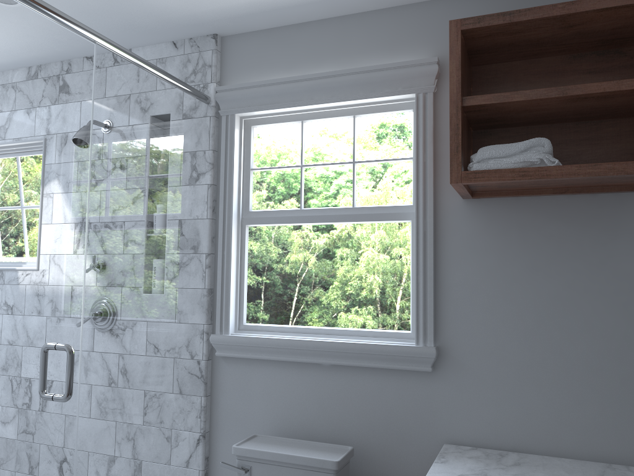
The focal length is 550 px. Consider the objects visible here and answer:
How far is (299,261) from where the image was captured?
15.0 meters

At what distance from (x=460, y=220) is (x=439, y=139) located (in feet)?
1.12

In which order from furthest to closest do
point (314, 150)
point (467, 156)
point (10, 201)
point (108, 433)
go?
point (314, 150) → point (10, 201) → point (108, 433) → point (467, 156)

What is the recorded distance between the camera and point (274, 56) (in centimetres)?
254

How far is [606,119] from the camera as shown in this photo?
198 cm

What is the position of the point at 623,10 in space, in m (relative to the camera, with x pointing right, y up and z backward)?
(0.96, 0.71, -1.72)

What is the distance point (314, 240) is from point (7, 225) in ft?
34.3

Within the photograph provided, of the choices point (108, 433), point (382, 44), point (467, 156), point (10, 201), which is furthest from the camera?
point (10, 201)

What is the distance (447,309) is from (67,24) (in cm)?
170

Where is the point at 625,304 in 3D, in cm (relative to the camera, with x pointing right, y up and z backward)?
(108, -23, -193)

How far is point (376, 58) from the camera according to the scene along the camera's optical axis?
235cm

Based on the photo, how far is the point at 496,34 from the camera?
6.22 ft

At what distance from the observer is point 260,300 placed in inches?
582

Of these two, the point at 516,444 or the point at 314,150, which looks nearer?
the point at 516,444

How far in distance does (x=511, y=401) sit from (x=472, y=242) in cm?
61

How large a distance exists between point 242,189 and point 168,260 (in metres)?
2.93

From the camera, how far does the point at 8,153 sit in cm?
527

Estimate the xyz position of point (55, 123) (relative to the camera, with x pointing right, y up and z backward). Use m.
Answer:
(-2.60, 1.14, -5.46)

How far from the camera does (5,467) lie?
3919mm

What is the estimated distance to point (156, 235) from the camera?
17.6 ft

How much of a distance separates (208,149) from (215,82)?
33 centimetres

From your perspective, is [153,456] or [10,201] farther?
[10,201]
